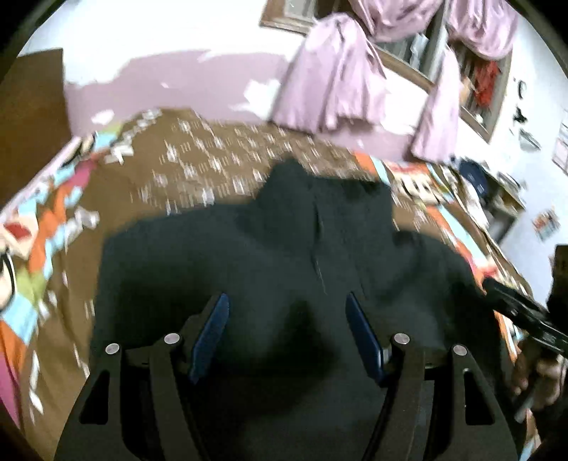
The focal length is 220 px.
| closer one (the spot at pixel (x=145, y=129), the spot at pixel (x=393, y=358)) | the spot at pixel (x=393, y=358) |
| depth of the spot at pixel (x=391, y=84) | 26.3 inches |
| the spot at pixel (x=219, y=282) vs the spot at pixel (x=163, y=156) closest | the spot at pixel (x=219, y=282) |
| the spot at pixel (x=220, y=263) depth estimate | 6.0 inches |
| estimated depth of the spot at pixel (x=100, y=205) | 9.5 inches |
